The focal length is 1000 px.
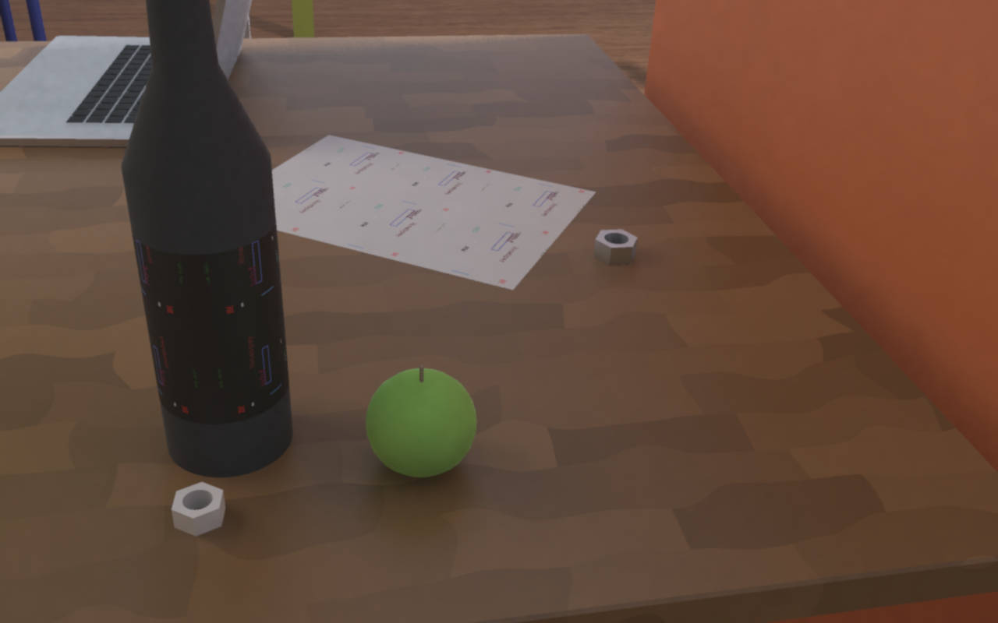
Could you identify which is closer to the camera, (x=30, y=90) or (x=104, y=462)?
(x=104, y=462)

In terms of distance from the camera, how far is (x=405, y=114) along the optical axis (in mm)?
1116

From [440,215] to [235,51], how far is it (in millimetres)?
454

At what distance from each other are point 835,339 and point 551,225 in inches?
10.61

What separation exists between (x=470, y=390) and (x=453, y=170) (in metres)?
0.37

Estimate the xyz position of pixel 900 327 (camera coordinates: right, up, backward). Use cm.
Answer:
(35.9, -1.4, -89.3)

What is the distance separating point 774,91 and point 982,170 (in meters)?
0.36

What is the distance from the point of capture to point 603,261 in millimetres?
839

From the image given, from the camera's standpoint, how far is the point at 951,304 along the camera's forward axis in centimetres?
81.9

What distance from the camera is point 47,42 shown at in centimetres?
127.7

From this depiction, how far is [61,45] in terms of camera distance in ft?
4.04

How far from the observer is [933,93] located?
824 millimetres

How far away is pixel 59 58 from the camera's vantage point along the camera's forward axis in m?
1.19

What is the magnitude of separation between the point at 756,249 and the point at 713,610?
414 millimetres

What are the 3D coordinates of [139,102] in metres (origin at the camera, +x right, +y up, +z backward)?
(-0.387, 0.225, -1.074)

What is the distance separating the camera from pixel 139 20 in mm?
3605

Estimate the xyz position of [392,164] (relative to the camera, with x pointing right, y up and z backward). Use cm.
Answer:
(-10.6, 14.6, -99.4)

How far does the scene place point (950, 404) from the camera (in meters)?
0.83

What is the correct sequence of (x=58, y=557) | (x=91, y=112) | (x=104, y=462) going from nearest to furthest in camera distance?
(x=58, y=557) → (x=104, y=462) → (x=91, y=112)

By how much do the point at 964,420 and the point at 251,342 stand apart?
0.58 meters

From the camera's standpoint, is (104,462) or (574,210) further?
(574,210)

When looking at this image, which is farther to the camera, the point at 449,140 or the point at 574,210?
the point at 449,140

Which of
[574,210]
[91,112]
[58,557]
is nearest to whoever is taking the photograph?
[58,557]
